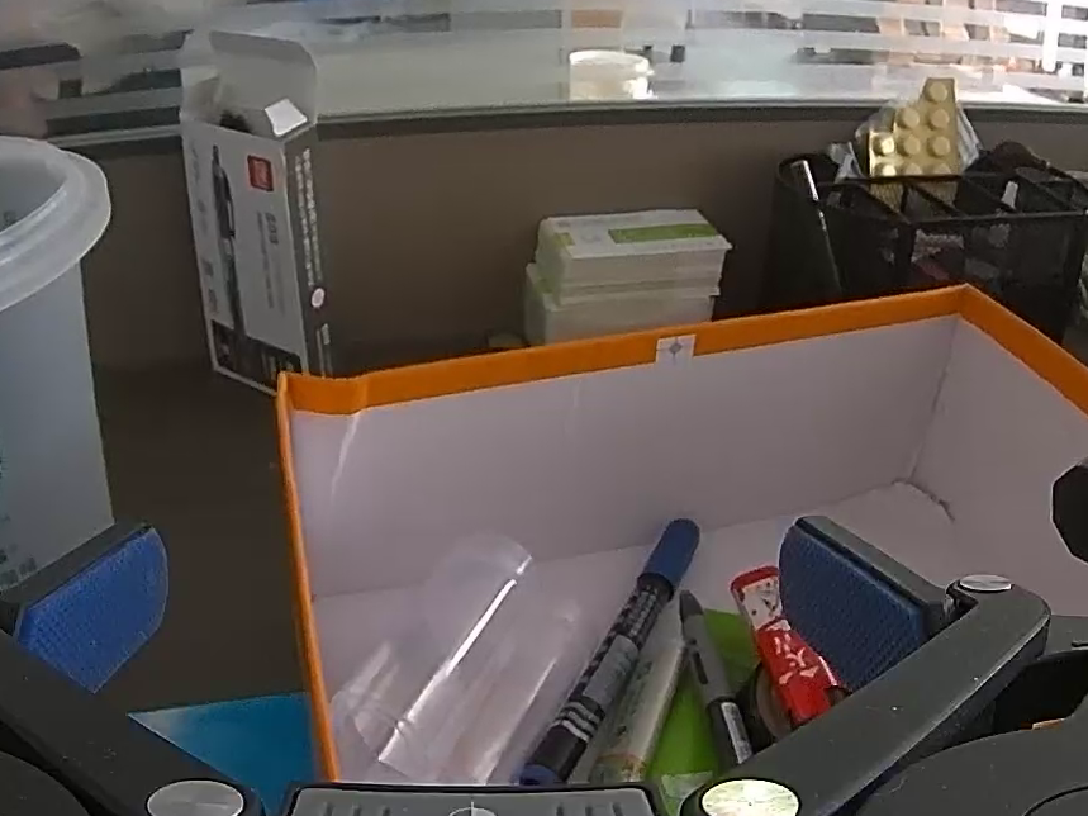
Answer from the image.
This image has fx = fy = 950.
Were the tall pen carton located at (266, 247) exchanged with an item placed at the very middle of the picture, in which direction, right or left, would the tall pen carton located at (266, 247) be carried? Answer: right
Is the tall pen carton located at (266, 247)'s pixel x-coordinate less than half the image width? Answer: yes
